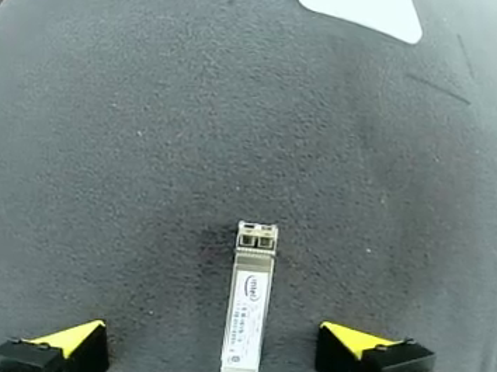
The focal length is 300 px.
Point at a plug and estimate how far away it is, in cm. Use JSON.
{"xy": [247, 296], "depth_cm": 10.0}
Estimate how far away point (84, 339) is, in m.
0.086
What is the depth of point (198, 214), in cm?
11.3
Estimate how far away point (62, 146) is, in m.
0.119
